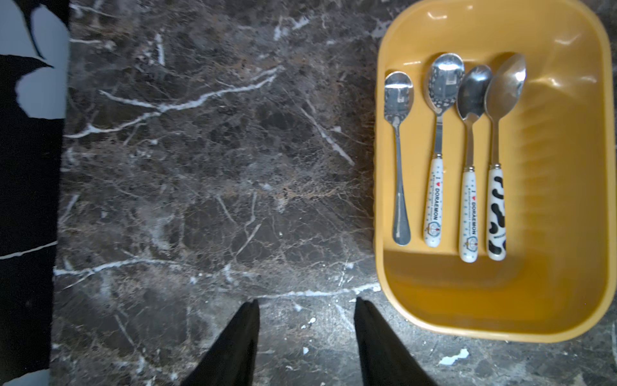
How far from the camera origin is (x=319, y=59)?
0.25 m

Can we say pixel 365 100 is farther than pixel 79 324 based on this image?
No

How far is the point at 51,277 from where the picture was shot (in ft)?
0.94

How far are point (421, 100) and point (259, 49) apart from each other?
19.0 cm

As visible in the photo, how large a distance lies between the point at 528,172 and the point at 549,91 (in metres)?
0.07

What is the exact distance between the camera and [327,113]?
0.798ft

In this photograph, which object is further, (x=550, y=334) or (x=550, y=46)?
(x=550, y=46)

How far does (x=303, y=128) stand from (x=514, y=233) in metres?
0.24

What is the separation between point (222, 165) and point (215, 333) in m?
0.18

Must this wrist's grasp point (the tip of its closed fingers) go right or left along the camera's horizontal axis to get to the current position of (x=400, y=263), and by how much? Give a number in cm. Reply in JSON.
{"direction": "right", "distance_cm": 10.1}

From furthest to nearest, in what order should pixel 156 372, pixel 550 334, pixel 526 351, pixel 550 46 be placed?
pixel 156 372, pixel 526 351, pixel 550 46, pixel 550 334

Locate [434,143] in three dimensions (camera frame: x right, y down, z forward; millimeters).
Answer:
(136, -43, 225)

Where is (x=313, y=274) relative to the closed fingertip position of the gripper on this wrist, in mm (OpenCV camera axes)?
(11, 39, 142)

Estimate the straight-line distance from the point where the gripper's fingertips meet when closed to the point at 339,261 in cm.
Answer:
14.7

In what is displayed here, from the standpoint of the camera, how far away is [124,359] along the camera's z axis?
256 mm

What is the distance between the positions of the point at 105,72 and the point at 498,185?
18.37 inches

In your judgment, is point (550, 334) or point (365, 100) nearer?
point (550, 334)

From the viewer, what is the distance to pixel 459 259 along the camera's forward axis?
219 millimetres

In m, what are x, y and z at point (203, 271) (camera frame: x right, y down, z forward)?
(-0.115, 0.091, 0.250)

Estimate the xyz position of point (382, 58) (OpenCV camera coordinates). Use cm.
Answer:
(6.4, -9.7, 17.4)

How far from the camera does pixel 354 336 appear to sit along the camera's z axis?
0.23m

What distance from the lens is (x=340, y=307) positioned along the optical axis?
23.2cm

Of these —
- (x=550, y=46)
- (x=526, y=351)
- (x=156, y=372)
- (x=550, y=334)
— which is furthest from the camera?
(x=156, y=372)

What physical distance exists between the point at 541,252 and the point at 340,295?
0.19 m

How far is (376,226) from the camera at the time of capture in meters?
0.17

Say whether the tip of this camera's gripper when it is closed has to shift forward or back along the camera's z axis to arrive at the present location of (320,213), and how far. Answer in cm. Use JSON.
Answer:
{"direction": "forward", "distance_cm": 14.4}

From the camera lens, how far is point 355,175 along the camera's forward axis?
0.777 ft
